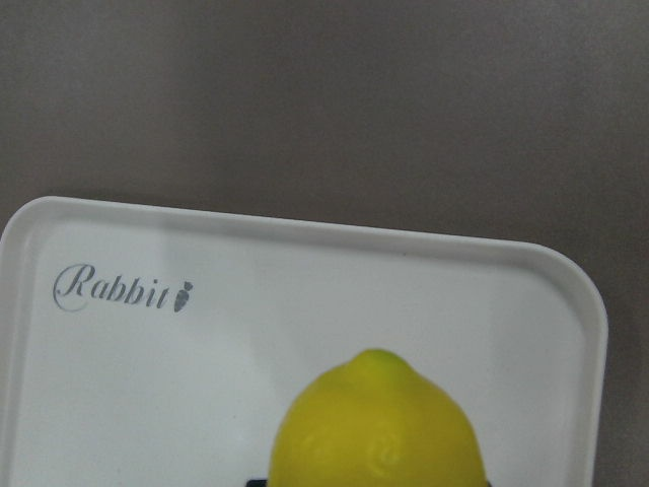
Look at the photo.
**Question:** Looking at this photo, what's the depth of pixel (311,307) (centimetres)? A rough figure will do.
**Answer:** ~23 cm

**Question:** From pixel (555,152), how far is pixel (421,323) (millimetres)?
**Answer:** ~95 mm

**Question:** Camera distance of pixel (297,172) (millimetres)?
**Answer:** ~235 mm

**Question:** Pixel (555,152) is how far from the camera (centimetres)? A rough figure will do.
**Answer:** ~20 cm

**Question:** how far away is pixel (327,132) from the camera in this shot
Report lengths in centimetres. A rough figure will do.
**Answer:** ~23 cm

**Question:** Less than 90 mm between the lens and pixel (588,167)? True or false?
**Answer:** false

